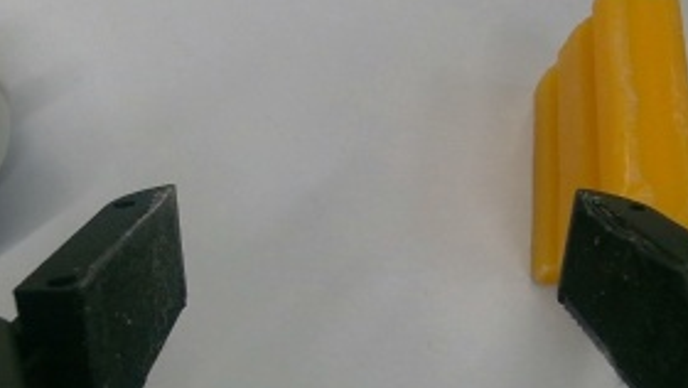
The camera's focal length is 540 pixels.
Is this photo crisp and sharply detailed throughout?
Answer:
No, it looks somewhat soft and grainy.
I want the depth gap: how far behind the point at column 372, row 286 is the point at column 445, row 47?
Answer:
6.6 centimeters.
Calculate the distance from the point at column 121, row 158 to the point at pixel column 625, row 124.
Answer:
20.0 centimeters.
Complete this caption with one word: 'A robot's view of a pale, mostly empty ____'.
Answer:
Surface
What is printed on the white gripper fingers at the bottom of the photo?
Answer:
The gripper fingers are black, not white, and no print can be seen on them.
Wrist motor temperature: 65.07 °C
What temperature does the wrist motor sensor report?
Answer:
The wrist motor sensor reports 65.07 °C.
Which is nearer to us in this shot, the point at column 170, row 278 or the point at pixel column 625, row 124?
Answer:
The point at column 170, row 278.
